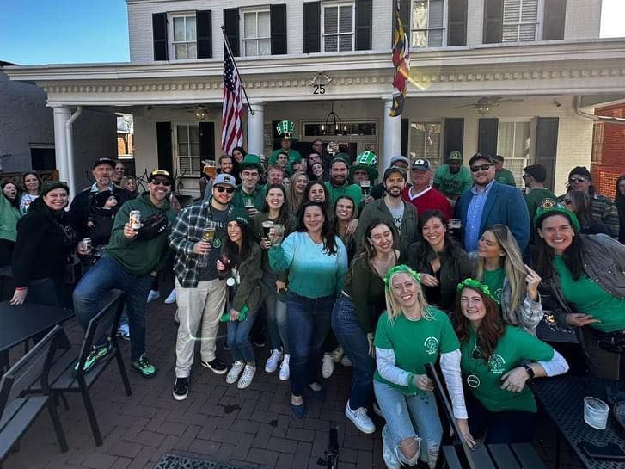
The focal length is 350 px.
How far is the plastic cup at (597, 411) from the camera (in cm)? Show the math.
Edges: (596, 397), (596, 429)
Actual span ≈ 18.4 cm
Span in the image = 429 − 397 = 32 px
Distance = focal length × actual span / span in the image = 350 × 18.4 / 32 = 201.2 cm
